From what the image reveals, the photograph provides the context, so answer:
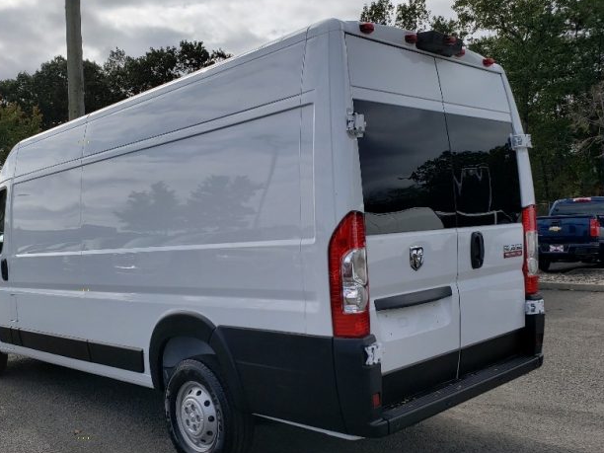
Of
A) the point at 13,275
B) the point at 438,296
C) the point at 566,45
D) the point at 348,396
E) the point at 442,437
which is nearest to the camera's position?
the point at 348,396

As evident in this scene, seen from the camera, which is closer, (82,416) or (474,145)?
(474,145)

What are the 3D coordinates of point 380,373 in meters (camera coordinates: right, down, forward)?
(0.40, 0.74, 3.17)

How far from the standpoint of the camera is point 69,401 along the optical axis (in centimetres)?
563

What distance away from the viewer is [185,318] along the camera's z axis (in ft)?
13.0

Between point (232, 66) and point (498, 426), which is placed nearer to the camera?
point (232, 66)

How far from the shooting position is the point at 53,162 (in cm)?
549

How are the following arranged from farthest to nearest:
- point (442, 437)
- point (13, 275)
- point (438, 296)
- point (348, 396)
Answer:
1. point (13, 275)
2. point (442, 437)
3. point (438, 296)
4. point (348, 396)

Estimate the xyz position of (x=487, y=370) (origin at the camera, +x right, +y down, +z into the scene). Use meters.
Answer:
(1.20, 0.93, 4.08)

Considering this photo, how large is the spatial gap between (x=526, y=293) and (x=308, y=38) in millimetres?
2406

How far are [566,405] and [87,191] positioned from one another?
165 inches

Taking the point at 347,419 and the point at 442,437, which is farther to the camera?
the point at 442,437

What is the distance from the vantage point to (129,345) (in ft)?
14.8

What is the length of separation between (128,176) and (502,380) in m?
2.92

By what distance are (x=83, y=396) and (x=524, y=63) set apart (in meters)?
39.6

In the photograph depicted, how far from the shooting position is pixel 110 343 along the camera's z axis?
15.6ft

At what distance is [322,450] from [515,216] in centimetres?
209

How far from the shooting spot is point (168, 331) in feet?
13.4

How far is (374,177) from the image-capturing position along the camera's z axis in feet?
11.1

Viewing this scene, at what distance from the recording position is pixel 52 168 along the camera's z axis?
18.0 ft

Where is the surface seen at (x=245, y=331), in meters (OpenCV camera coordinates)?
(-0.32, 0.60, 3.55)

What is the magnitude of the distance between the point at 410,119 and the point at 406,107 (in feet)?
0.25

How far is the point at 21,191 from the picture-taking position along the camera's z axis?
19.6 ft
